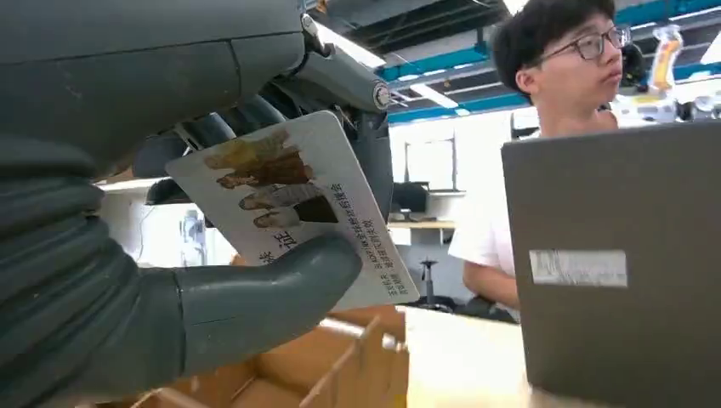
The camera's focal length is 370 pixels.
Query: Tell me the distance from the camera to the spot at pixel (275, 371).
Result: Approx. 38.0 cm.
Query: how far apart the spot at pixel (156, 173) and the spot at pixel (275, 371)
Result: Approx. 49.4 cm.
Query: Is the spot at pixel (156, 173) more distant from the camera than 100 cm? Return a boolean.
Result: False
